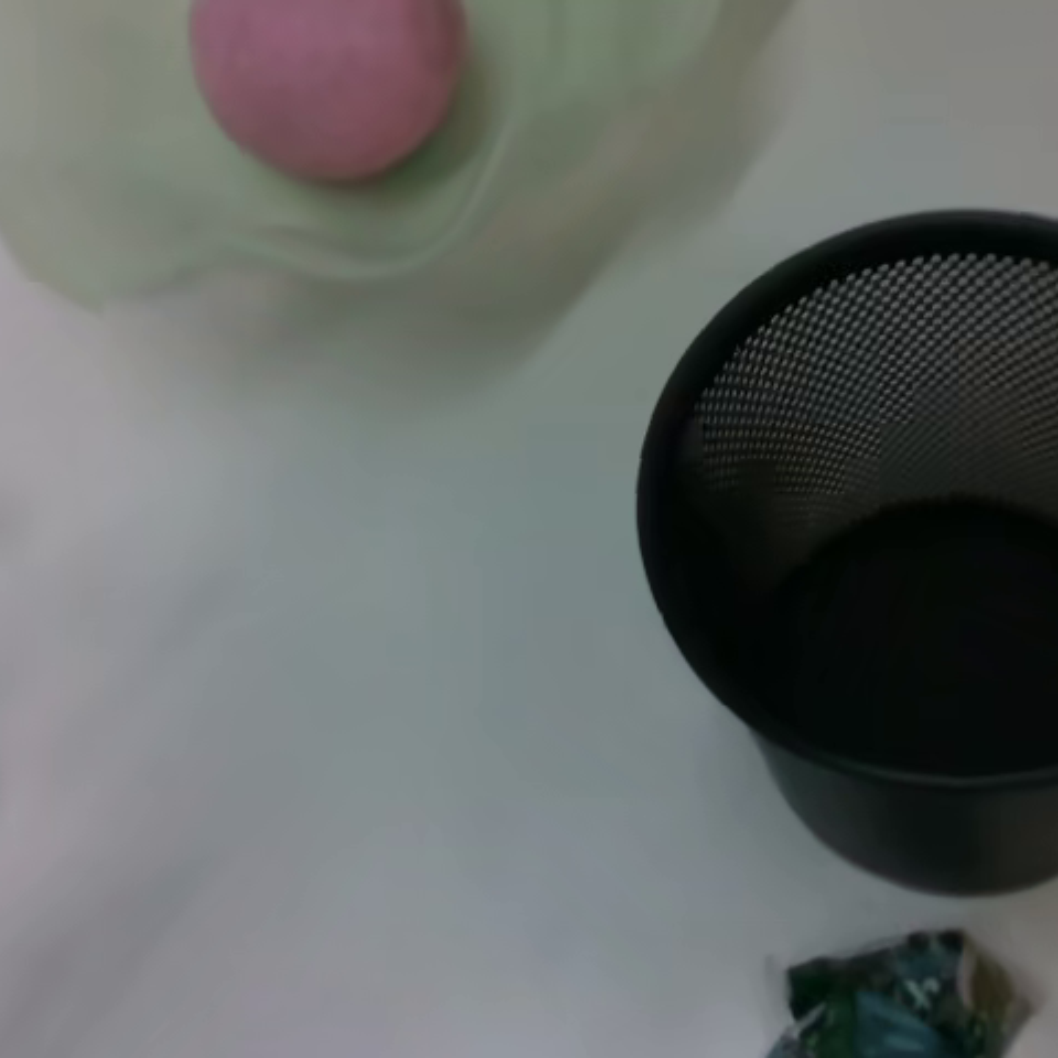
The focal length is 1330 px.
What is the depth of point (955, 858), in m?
0.219
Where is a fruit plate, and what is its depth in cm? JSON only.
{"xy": [120, 221], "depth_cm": 34.6}
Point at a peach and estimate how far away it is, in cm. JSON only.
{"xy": [325, 80], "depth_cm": 29.2}
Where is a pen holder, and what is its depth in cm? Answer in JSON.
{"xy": [964, 554], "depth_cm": 27.1}
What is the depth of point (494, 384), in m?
0.314
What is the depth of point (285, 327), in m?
0.332
